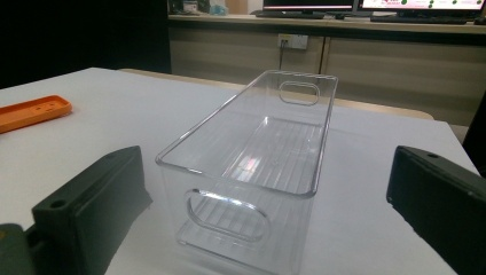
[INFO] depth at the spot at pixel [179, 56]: 179 cm
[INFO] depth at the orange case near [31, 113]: 39 cm
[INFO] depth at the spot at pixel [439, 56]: 125 cm
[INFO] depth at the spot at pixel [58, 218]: 5 cm
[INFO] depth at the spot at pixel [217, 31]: 160 cm
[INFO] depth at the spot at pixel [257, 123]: 36 cm
